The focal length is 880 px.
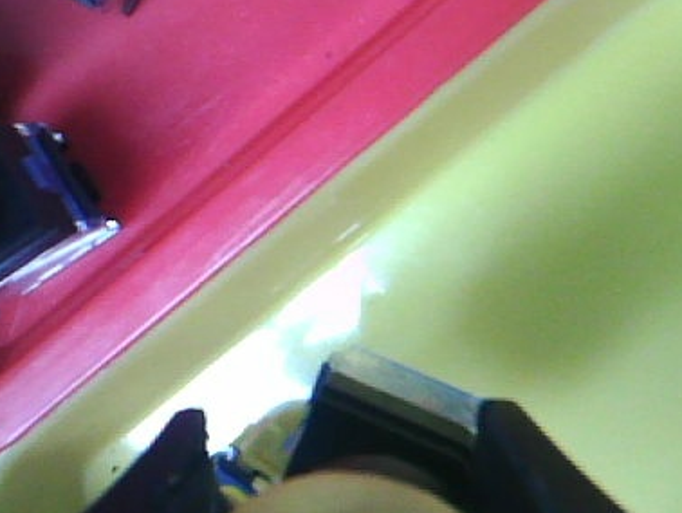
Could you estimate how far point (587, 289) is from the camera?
0.212 m

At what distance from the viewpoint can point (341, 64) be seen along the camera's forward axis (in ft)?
0.714

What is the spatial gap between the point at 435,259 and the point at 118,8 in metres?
0.103

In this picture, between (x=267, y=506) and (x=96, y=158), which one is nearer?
(x=267, y=506)

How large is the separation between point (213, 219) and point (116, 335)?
34 millimetres

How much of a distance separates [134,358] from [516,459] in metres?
0.128

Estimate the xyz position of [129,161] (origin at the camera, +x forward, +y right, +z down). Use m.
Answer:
(0.226, -0.054, -0.024)

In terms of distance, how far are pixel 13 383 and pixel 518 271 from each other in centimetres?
12.0

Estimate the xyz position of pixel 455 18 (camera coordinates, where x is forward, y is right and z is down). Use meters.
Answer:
(0.188, 0.025, -0.051)

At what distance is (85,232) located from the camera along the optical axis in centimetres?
20.8

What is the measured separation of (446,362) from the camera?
217 mm

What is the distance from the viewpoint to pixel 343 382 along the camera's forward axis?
121 mm

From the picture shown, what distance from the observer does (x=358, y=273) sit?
0.219m

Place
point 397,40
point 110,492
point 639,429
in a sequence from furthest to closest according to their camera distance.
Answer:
point 639,429, point 397,40, point 110,492

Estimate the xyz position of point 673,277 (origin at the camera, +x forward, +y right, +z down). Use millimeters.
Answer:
(209, 79, 5)

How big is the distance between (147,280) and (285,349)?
0.043 m

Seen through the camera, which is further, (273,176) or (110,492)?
(273,176)

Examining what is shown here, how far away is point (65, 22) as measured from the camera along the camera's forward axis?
0.748ft

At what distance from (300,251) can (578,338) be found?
7.0cm

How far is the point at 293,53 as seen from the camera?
22.0 centimetres

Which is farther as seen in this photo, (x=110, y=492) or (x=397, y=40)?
(x=397, y=40)

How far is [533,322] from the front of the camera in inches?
8.40

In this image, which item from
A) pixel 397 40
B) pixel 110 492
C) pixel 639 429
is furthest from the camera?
pixel 639 429
